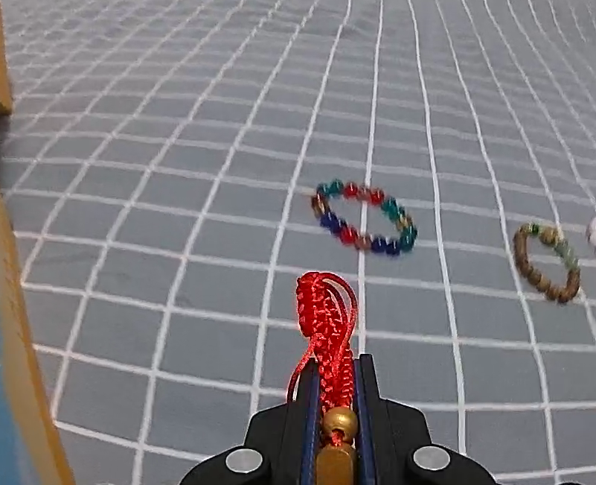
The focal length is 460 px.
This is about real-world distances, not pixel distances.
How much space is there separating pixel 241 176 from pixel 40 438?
0.211 meters

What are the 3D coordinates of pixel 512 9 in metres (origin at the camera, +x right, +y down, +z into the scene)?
(0.379, -0.431, 0.690)

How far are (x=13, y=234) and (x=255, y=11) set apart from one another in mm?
451

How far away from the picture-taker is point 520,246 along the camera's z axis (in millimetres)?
279

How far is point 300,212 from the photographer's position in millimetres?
289

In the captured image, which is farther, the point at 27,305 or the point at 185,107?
the point at 185,107

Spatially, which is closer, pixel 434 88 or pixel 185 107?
pixel 185 107

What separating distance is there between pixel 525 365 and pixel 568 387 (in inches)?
1.15

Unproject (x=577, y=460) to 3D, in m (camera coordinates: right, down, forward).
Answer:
(0.141, 0.110, 0.181)

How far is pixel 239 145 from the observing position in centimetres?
33.8

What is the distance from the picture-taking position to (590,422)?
0.640ft

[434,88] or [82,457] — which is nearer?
[82,457]

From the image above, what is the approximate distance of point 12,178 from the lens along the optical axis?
29.4 centimetres

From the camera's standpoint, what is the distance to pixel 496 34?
2.000 ft

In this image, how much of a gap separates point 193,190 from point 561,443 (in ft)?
0.873

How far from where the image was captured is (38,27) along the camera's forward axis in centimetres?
53.2

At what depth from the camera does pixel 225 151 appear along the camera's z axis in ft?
1.085
